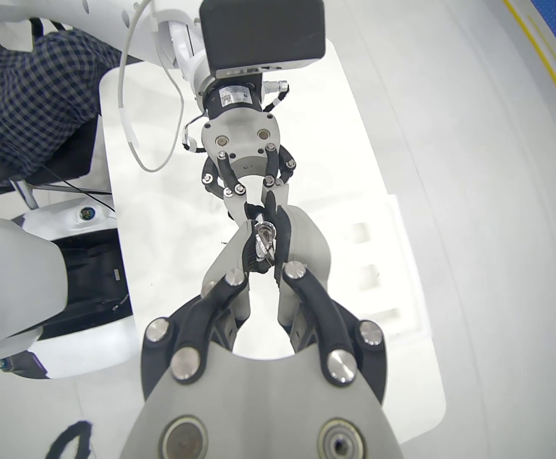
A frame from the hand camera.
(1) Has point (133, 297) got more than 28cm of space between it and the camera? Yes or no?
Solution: Yes
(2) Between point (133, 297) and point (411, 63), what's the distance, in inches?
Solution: 74.8
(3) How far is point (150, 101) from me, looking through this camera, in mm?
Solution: 472
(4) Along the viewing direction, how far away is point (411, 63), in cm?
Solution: 126.7
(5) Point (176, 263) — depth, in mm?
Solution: 428
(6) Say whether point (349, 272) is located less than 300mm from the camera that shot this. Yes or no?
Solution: No
